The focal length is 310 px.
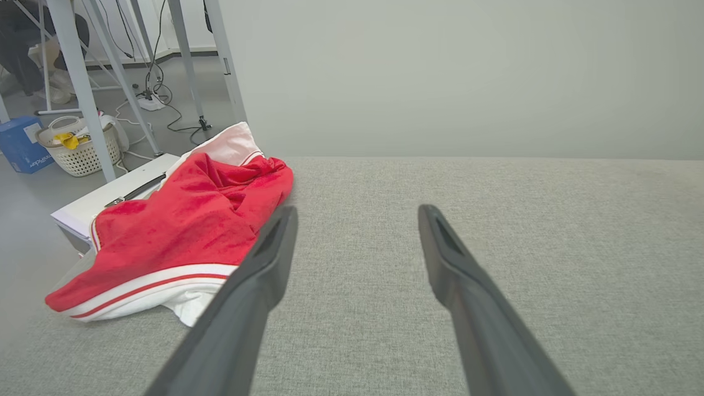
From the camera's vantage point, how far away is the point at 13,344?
0.223 m

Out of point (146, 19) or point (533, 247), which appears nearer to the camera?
point (533, 247)

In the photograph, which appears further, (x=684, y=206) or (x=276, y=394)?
(x=684, y=206)

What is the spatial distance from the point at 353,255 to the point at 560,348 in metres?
0.167

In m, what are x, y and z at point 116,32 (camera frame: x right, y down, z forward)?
(-1.480, -1.045, 1.798)

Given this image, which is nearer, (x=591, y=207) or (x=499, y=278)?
(x=499, y=278)

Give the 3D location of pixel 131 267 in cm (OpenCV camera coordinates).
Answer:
(-16.8, 5.3, 22.4)

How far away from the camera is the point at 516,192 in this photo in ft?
1.144

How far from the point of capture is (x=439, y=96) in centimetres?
57.2

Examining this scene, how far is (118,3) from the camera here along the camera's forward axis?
1670 millimetres

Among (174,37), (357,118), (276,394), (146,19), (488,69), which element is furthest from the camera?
(174,37)

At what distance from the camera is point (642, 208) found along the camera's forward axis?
32.0 centimetres

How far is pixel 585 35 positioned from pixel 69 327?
754 millimetres

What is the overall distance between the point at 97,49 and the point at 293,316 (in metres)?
2.437

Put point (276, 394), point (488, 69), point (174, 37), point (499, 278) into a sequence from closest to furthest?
point (276, 394) → point (499, 278) → point (488, 69) → point (174, 37)

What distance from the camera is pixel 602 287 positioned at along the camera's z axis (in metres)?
0.241

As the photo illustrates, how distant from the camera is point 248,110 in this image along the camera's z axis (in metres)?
0.645

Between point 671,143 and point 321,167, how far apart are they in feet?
2.200

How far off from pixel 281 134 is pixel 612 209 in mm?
580

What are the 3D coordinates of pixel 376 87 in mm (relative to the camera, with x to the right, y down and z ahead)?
(46, -211, 579)

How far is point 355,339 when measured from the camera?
21.7cm

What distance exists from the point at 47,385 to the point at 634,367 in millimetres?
403

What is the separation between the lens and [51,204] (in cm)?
92.0
